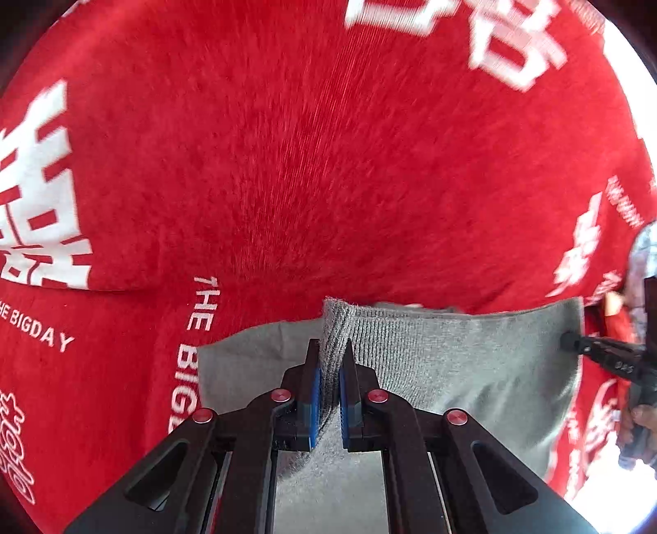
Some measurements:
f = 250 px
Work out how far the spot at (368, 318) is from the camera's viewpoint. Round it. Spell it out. five inches
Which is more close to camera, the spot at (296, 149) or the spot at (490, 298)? the spot at (296, 149)
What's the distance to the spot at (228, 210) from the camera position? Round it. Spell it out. eight inches
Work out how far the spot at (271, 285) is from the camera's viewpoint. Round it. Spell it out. eleven inches
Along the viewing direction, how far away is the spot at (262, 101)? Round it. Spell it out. seven inches
